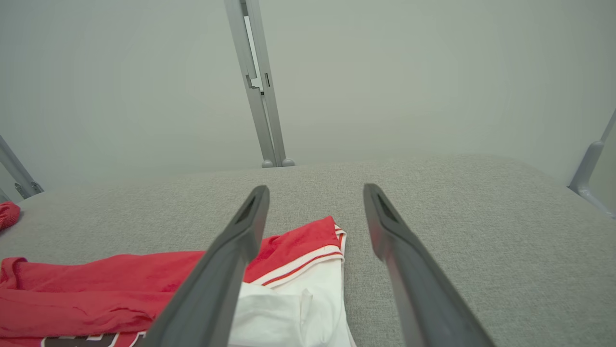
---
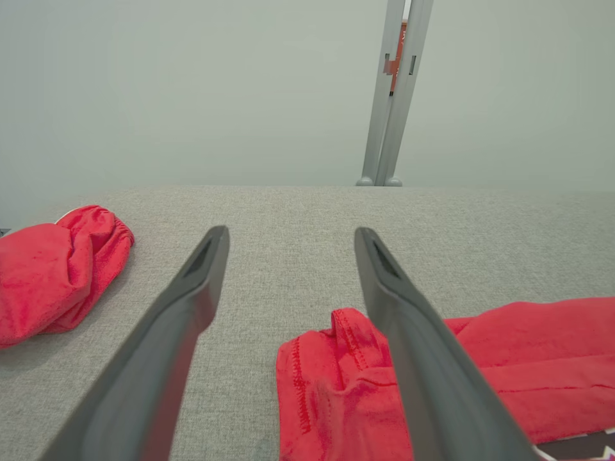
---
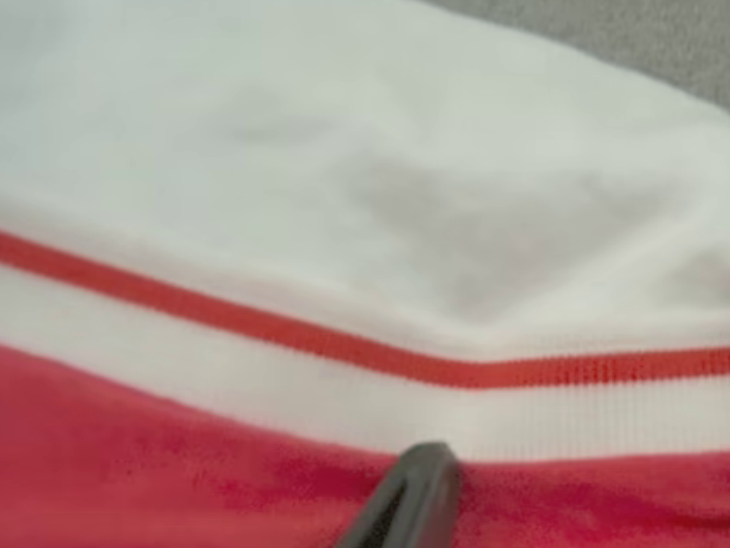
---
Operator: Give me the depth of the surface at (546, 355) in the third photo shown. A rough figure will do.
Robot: 11 cm.
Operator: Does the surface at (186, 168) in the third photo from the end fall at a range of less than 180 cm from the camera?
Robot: Yes.
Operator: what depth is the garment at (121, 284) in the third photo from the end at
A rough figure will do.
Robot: 23 cm.
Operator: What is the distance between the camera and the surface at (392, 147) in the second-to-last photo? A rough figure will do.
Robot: 70 cm.
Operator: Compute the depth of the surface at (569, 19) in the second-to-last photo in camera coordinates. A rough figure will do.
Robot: 57 cm.
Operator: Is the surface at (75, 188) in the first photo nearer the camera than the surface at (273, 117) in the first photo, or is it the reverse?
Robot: The surface at (75, 188) in the first photo.
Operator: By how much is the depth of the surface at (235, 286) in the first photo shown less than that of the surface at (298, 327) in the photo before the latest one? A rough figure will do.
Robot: 16 cm.
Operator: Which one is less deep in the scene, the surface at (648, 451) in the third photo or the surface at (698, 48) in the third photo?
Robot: The surface at (648, 451) in the third photo.
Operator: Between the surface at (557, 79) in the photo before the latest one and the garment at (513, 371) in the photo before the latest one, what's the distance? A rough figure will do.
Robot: 70 cm.
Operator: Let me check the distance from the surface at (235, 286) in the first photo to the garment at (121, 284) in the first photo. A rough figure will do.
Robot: 24 cm.
